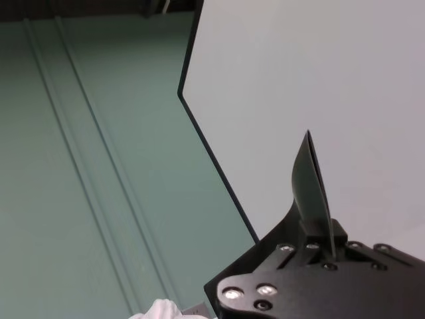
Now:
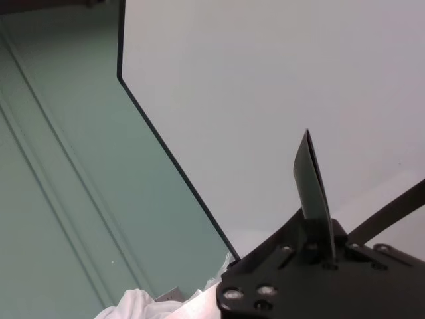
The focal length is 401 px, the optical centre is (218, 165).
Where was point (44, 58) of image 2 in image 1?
[98, 63]
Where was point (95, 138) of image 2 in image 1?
[138, 145]
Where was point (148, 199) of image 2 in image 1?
[183, 209]
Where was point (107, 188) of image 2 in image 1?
[145, 194]
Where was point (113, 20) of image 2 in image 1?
[167, 32]
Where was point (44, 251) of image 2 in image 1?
[79, 250]
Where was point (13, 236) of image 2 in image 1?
[52, 232]
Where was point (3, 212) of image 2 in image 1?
[45, 208]
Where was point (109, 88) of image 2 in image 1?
[157, 97]
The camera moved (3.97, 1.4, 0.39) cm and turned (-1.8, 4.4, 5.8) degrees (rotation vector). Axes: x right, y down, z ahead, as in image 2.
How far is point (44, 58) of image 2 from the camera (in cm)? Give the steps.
Match in image 1: (98, 63)
Lens distortion: small
With the camera's turn undone = (98, 63) rotated by (1.8, -4.4, -5.8) degrees = (52, 61)
Disparity in x = 52 - 44 = 8 px, too small to triangulate
Depth ~ 212.5 cm
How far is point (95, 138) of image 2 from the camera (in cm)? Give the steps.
Match in image 1: (138, 145)
Lens distortion: small
With the camera's turn undone = (138, 145) rotated by (1.8, -4.4, -5.8) degrees = (103, 142)
Disparity in x = 103 - 95 = 8 px, too small to triangulate
Depth ~ 200.3 cm
